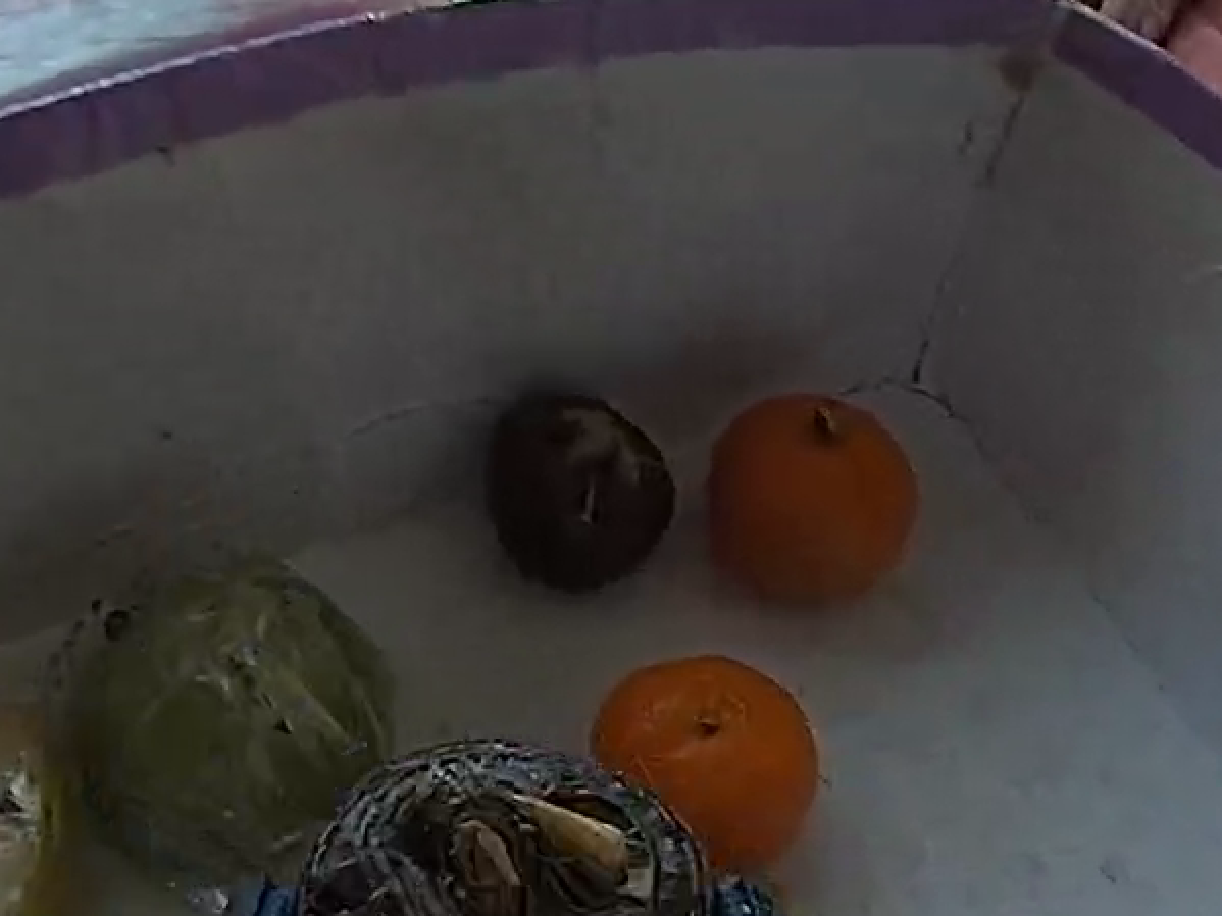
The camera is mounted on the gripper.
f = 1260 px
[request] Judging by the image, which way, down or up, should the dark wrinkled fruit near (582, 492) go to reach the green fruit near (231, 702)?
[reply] Down.
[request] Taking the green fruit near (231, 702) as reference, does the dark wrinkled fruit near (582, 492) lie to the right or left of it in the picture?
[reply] Right.
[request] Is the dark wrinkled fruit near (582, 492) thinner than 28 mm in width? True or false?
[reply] False.
